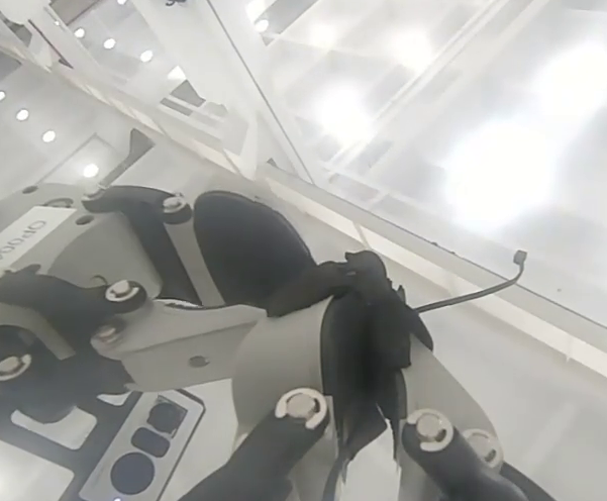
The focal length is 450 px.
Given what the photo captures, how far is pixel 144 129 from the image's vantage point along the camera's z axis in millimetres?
7047

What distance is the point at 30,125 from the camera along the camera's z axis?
22.014 feet

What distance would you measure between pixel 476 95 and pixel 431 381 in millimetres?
5425

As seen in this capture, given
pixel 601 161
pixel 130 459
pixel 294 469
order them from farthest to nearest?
pixel 601 161 → pixel 130 459 → pixel 294 469

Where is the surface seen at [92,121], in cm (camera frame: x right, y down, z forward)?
(-272.1, -163.5, 693.1)

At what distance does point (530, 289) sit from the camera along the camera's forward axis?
3.931 metres

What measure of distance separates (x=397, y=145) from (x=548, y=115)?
1697 millimetres

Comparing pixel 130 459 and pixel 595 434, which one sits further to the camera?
pixel 595 434

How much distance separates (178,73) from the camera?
6.851 metres

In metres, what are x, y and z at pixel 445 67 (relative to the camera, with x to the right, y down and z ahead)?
(1.686, -2.054, 5.297)

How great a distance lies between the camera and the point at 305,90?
21.518ft

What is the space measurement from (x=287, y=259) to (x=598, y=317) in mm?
4273

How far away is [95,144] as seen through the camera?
268.35 inches

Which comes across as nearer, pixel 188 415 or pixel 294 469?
pixel 294 469

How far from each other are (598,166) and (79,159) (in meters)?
6.193

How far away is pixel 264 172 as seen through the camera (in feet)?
20.596

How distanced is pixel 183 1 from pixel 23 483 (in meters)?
5.231

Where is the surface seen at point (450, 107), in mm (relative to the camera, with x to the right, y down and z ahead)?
(1692, -1557, 5084)

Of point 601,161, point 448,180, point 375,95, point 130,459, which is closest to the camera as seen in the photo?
point 130,459

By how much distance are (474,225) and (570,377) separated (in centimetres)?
176.1

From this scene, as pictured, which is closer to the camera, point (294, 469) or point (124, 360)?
point (294, 469)

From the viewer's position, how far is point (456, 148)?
4.882m

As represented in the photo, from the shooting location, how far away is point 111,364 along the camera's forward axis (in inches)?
5.32
